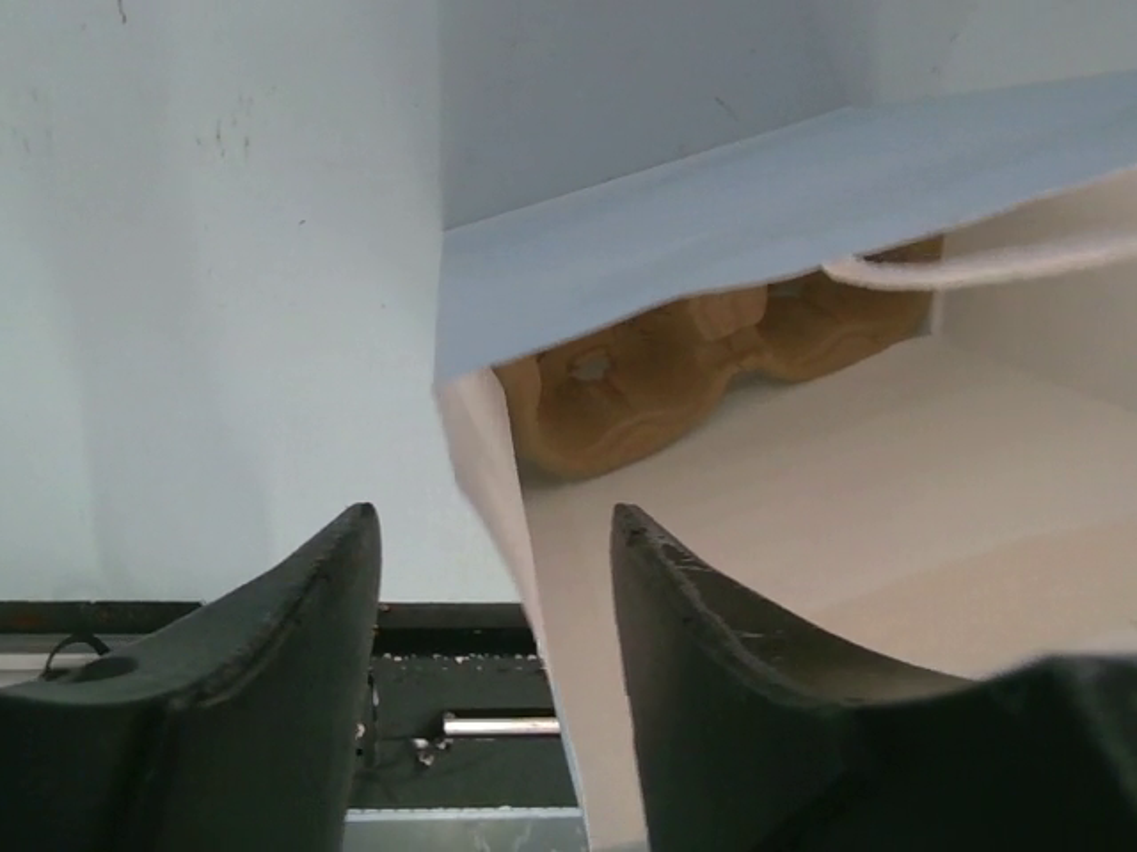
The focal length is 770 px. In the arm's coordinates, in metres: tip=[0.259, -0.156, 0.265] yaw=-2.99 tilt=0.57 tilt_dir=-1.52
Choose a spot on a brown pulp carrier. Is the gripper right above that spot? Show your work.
Brown pulp carrier: pixel (649, 364)
Where the gripper would land: (465, 307)
Gap right in the image ≈ 0.081 m
Gap up in the image ≈ -0.017 m
Image right, in the arm's axes = (cos(yaw), sin(yaw)) = (cos(-2.99), sin(-2.99)) = (-0.989, -0.151)
Image up, in the arm's axes = (-sin(yaw), cos(yaw)) = (0.151, -0.989)
Move = gap right * image right + gap up * image up = 0.081 * (-0.989, -0.151) + (-0.017) * (0.151, -0.989) = (-0.083, 0.005) m
Goal = tip + move = (0.259, -0.156) + (-0.083, 0.005) = (0.176, -0.151) m
Distance to move = sqrt((-0.083)^2 + 0.005^2) = 0.083 m
Lined up (within 0.02 m)? 0.083 >= 0.02, so no
